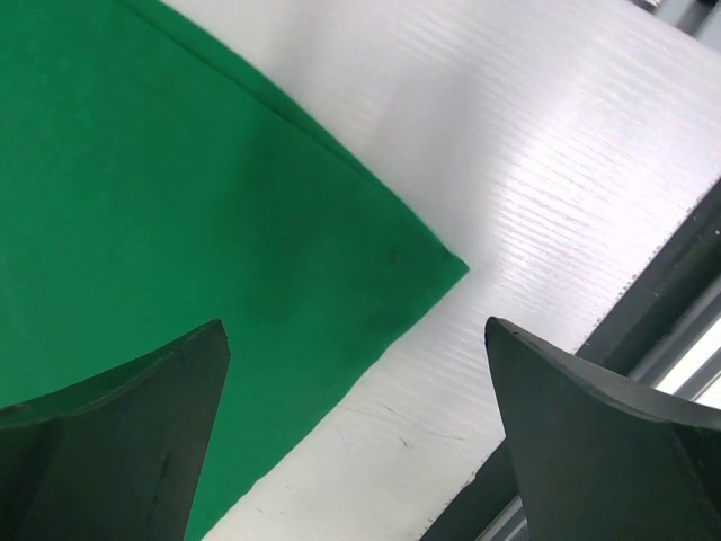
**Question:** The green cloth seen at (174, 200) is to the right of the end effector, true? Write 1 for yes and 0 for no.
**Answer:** 0

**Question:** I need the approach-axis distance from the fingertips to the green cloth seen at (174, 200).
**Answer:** 0.071 meters

